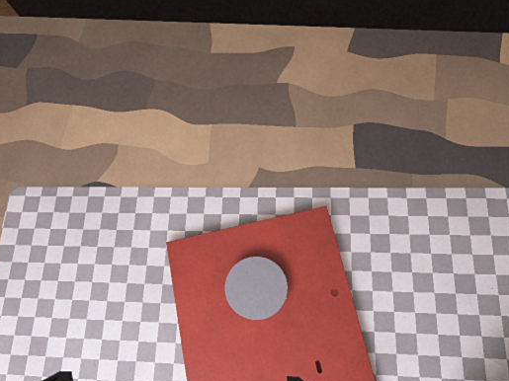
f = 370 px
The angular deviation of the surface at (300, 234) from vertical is 90 degrees.
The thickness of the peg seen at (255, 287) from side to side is 0.05 meters.
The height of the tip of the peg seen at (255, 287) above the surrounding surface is 0.01 meters.
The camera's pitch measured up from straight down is 21 degrees.
